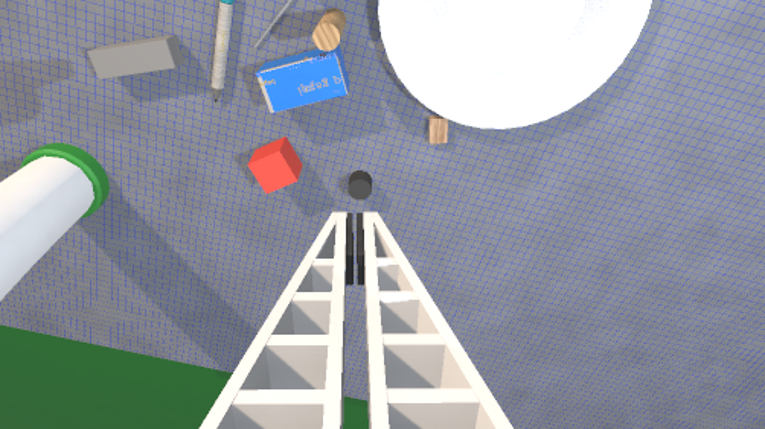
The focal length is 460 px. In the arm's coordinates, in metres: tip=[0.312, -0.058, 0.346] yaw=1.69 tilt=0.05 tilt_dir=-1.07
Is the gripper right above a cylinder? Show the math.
Cylinder: pixel (329, 29)
Going straight down, the gripper lands at: (370, 20)
Gap right in the picture ~ -0.031 m
Gap up in the picture ~ 0.007 m
Picture right, in the arm's axes = (cos(yaw), sin(yaw)) = (cos(1.69), sin(1.69)) = (-0.119, 0.993)
Picture up, in the arm's axes = (-sin(yaw), cos(yaw)) = (-0.993, -0.119)
Move = gap right * picture right + gap up * picture up = -0.031 * (-0.119, 0.993) + 0.007 * (-0.993, -0.119) = (-0.003, -0.032) m
New position = tip + move = (0.312, -0.058) + (-0.003, -0.032) = (0.309, -0.090) m
Length of the move = sqrt((-0.003)**2 + (-0.032)**2) = 0.032 m
Lined up (within 0.02 m)? 0.032 >= 0.02, so no
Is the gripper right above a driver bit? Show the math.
Driver bit: pixel (279, 14)
Going straight down, the gripper lands at: (370, 20)
Gap right in the picture ~ -0.086 m
Gap up in the picture ~ 0.005 m
Picture right, in the arm's axes = (cos(yaw), sin(yaw)) = (cos(1.69), sin(1.69)) = (-0.119, 0.993)
Picture up, in the arm's axes = (-sin(yaw), cos(yaw)) = (-0.993, -0.119)
Move = gap right * picture right + gap up * picture up = -0.086 * (-0.119, 0.993) + 0.005 * (-0.993, -0.119) = (0.005, -0.086) m
New position = tip + move = (0.312, -0.058) + (0.005, -0.086) = (0.317, -0.144) m
Length of the move = sqrt(0.005**2 + (-0.086)**2) = 0.086 m
Lined up (within 0.02 m)? 0.086 >= 0.02, so no
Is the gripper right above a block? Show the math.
Block: pixel (438, 130)
Going straight down, the gripper lands at: (370, 20)
Gap right in the picture ~ 0.071 m
Gap up in the picture ~ -0.106 m
Picture right, in the arm's axes = (cos(yaw), sin(yaw)) = (cos(1.69), sin(1.69)) = (-0.119, 0.993)
Picture up, in the arm's axes = (-sin(yaw), cos(yaw)) = (-0.993, -0.119)
Move = gap right * picture right + gap up * picture up = 0.071 * (-0.119, 0.993) + (-0.106) * (-0.993, -0.119) = (0.097, 0.083) m
New position = tip + move = (0.312, -0.058) + (0.097, 0.083) = (0.409, 0.025) m
Length of the move = sqrt(0.097**2 + 0.083**2) = 0.128 m
Lined up (within 0.02 m)? 0.128 >= 0.02, so no
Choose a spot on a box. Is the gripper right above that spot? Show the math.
Box: pixel (304, 79)
Going straight down, the gripper lands at: (370, 20)
Gap right in the picture ~ -0.060 m
Gap up in the picture ~ -0.046 m
Picture right, in the arm's axes = (cos(yaw), sin(yaw)) = (cos(1.69), sin(1.69)) = (-0.119, 0.993)
Picture up, in the arm's axes = (-sin(yaw), cos(yaw)) = (-0.993, -0.119)
Move = gap right * picture right + gap up * picture up = -0.060 * (-0.119, 0.993) + (-0.046) * (-0.993, -0.119) = (0.053, -0.054) m
New position = tip + move = (0.312, -0.058) + (0.053, -0.054) = (0.365, -0.112) m
Length of the move = sqrt(0.053**2 + (-0.054)**2) = 0.076 m
Lined up (within 0.02 m)? 0.076 >= 0.02, so no
